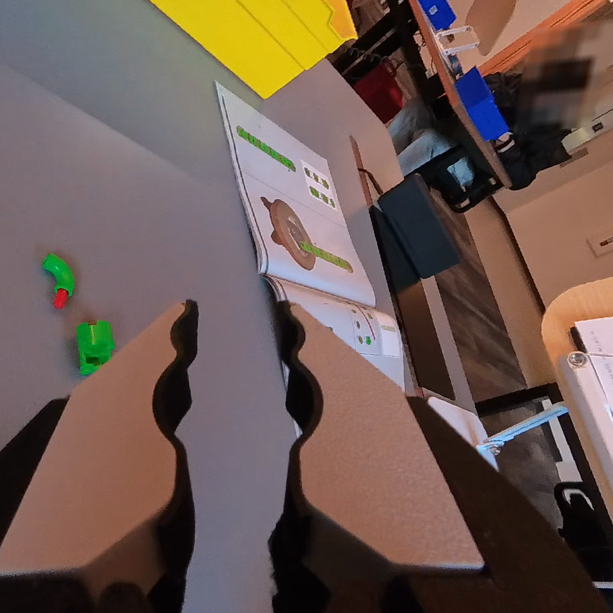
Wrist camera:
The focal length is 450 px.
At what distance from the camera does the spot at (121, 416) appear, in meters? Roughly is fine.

0.08 m

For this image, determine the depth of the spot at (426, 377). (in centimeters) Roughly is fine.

53 cm

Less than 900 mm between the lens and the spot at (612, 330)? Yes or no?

yes

